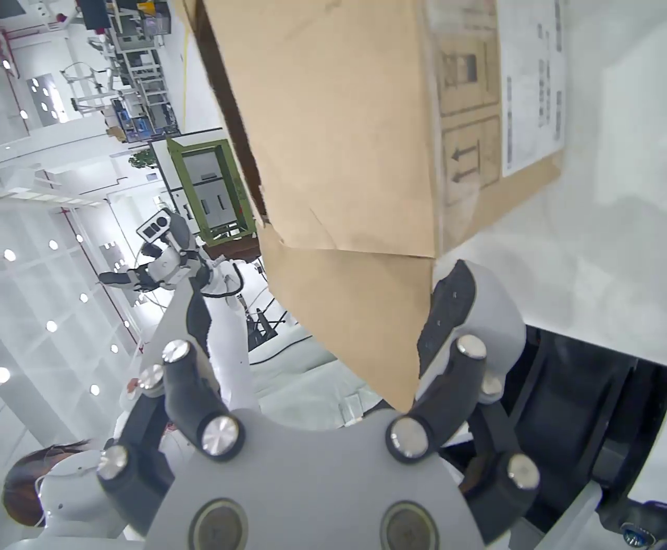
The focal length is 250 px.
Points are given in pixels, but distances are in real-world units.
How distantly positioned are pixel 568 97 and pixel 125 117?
7333 mm

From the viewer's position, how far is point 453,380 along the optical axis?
6.5cm

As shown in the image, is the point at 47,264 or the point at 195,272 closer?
the point at 195,272

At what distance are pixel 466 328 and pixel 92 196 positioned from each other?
828.0 centimetres

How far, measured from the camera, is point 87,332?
4.975 m

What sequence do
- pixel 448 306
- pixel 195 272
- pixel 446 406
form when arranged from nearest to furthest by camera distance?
pixel 446 406
pixel 448 306
pixel 195 272

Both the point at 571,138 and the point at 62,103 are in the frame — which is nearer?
the point at 571,138

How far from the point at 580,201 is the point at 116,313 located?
8.090 m

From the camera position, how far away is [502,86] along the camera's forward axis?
114mm

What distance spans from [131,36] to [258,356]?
5.194 meters

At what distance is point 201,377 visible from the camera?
0.074m

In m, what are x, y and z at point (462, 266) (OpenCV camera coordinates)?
(0.053, 0.001, 0.093)

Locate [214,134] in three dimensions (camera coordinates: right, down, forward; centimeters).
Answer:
(-77.4, -94.1, 174.9)

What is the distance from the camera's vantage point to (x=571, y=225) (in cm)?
18.9

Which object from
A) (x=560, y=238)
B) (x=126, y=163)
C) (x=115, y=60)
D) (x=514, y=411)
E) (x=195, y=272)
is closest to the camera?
(x=560, y=238)

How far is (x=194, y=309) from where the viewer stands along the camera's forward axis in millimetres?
100

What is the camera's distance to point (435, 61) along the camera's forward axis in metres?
0.087

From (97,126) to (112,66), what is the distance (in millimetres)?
1496

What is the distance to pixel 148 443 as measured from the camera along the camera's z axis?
0.222ft

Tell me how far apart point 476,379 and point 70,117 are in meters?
8.002

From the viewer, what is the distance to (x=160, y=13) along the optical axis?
2950 millimetres

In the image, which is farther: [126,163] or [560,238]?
[126,163]

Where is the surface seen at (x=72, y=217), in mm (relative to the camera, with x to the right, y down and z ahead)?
(-6157, -1191, 5823)
